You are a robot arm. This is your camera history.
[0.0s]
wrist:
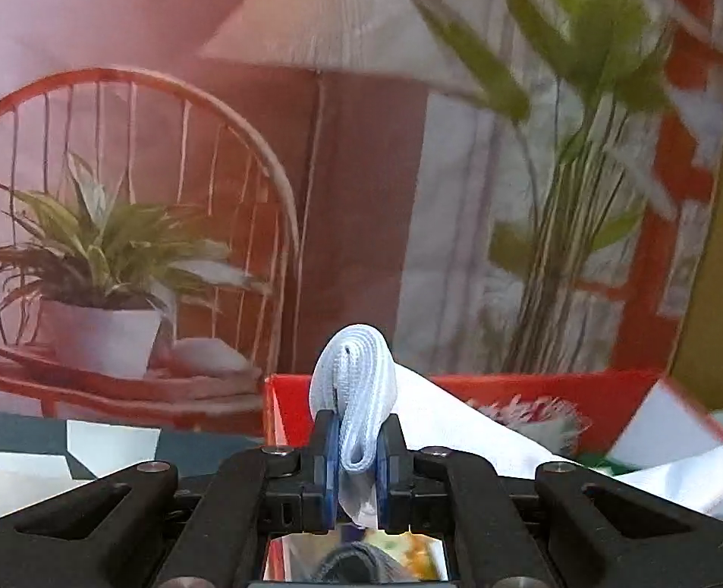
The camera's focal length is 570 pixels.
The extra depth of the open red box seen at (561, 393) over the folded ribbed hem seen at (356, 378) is 24.2 centimetres.
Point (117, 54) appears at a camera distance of 47.2 centimetres.
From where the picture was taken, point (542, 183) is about 57.6 centimetres away.
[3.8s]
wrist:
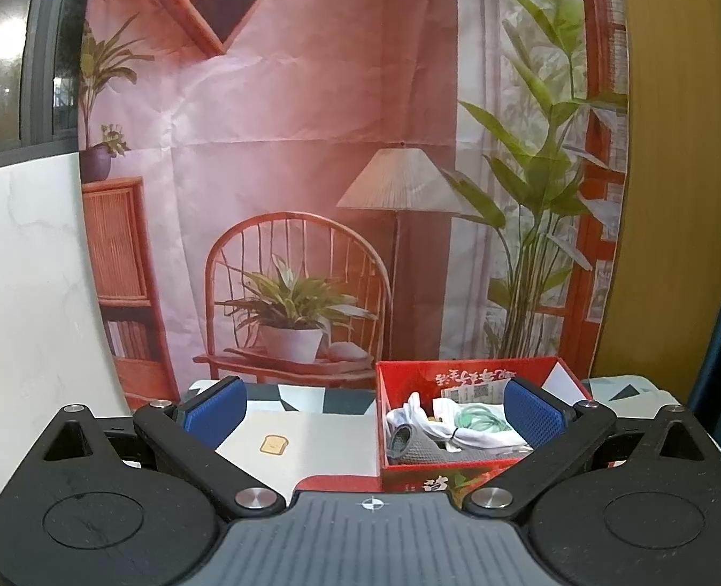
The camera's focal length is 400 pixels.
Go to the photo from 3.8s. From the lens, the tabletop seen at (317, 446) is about 59.6 centimetres away.
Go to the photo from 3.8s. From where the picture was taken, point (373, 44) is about 63.7 centimetres away.
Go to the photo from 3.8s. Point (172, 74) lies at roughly 66.8 centimetres from the camera.
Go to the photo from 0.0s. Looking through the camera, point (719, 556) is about 5.9 centimetres away.
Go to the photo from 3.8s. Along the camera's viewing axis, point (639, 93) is 60.8 centimetres out.
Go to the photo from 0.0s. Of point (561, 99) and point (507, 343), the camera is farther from point (507, 343).
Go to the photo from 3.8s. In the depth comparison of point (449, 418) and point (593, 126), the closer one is point (449, 418).
